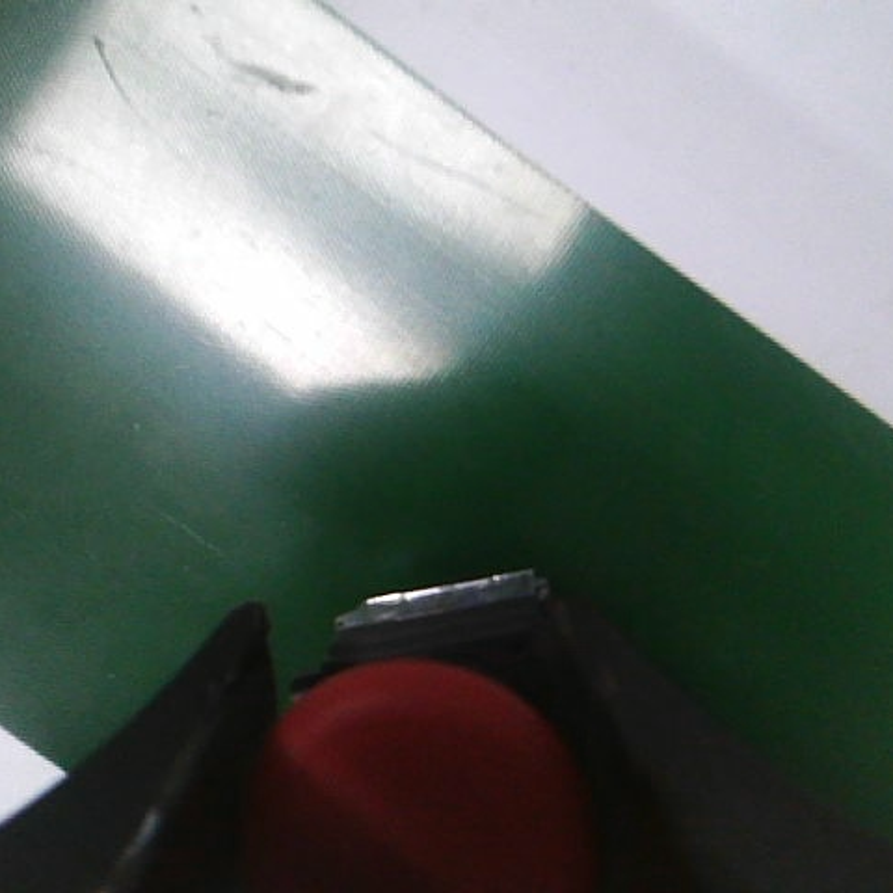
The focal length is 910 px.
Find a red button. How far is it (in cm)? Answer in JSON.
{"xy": [410, 776], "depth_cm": 8.7}
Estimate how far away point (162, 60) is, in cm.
17.5
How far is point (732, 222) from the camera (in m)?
0.240
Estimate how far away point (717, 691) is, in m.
0.177
